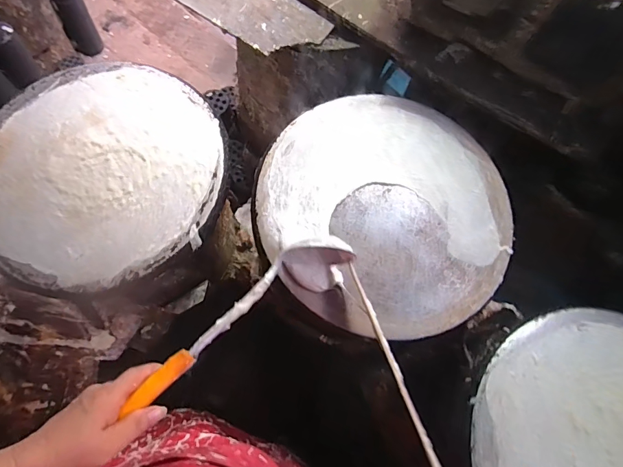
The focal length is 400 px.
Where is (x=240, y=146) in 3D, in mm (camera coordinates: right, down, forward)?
(-241, -291, 1302)

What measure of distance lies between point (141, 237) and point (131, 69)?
30.4cm

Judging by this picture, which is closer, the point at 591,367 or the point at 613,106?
the point at 591,367

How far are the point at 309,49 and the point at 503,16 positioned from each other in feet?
1.041

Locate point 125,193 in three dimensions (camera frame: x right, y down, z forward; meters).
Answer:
(-0.272, -0.059, 0.562)

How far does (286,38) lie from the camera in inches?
27.57

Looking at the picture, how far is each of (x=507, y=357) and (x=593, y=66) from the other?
488 millimetres

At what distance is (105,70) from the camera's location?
63.6 centimetres

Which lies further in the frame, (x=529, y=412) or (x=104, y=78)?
(x=104, y=78)

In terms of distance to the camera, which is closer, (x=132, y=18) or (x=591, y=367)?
(x=591, y=367)

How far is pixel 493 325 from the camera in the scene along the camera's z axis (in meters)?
0.696

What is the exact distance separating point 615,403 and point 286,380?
3.339 feet

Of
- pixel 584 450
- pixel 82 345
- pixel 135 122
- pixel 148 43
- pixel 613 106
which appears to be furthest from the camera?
pixel 148 43

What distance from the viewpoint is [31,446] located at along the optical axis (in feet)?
1.112

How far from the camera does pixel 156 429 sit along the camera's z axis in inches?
27.87

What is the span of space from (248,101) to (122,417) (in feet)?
2.812

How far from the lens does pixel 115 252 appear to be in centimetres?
54.6

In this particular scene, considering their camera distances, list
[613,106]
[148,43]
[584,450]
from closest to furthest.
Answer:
[584,450] < [613,106] < [148,43]

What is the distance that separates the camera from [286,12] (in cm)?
71.8

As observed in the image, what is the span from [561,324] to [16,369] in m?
0.799

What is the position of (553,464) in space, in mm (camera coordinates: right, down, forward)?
(290, 278, 522)

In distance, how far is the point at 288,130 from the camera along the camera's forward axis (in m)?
0.624

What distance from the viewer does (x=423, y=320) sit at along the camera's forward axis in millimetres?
567
